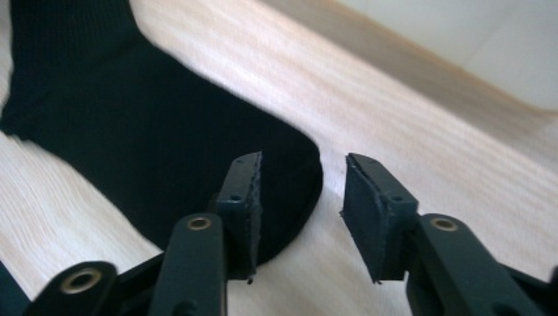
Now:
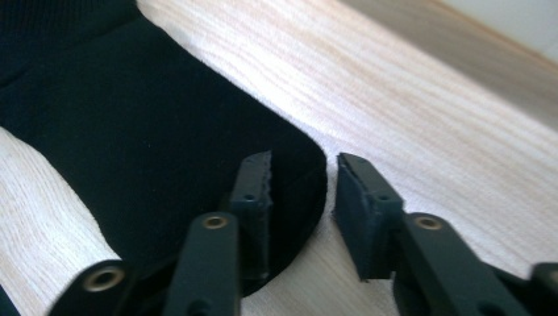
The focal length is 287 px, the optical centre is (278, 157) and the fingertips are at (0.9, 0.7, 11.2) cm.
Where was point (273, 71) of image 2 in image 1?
[254, 85]
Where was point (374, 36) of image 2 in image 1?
[336, 55]
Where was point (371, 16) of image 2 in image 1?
[333, 40]
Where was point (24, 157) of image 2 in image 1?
[35, 165]
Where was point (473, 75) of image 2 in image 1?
[414, 86]
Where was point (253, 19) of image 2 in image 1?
[236, 41]
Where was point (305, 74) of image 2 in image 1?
[280, 87]
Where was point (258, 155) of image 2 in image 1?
[248, 156]
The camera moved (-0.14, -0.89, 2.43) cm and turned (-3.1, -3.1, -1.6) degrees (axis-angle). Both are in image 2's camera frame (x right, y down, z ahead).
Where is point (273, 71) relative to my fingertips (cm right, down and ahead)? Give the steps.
In image 1: (254, 85)
Lens distortion: small
Without the rotation = (254, 85) rotated by (3.1, 3.1, 1.6) degrees = (272, 68)
Disparity in y = 68 − 71 = -3 px, too small to triangulate
Depth ≈ 13.5 cm
Right of the camera = (x − centre x) × depth / focal length = (273 − 278) × 13.5 / 287 = -0.2 cm
Down from the camera = (y − centre y) × depth / focal length = (71 − 157) × 13.5 / 287 = -4.0 cm
From the fingertips = (right, down, depth) − fingertips = (-0.2, -4.0, 13.5) − (0.9, 0.7, 11.2) = (-1.1, -4.7, 2.3) cm
Would the fingertips close on that exact spot? no
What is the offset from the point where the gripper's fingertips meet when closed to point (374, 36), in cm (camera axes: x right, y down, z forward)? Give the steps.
In image 1: (336, 55)
Lens distortion: small
Without the rotation = (336, 55) rotated by (3.1, 3.1, 1.6) degrees = (357, 38)
Disparity in x = 357 − 374 = -17 px
Pixels from centre = 357 − 278 = 79 px
Depth = (focal length × move right − pixels from centre × move ahead) / disparity = (287 × (-0.14) − 79 × 2.43) / (-17) = (-40.18 − 191.97) / (-17) = -232.15 / (-17) = 13.7 cm
Right of the camera = (x − centre x) × depth / focal length = (374 − 278) × 13.7 / 287 = 4.6 cm
Down from the camera = (y − centre y) × depth / focal length = (36 − 157) × 13.7 / 287 = -5.8 cm
From the fingertips = (right, down, depth) − fingertips = (4.6, -5.8, 13.7) − (0.9, 0.7, 11.2) = (3.7, -6.5, 2.5) cm
Would the fingertips close on that exact spot? no
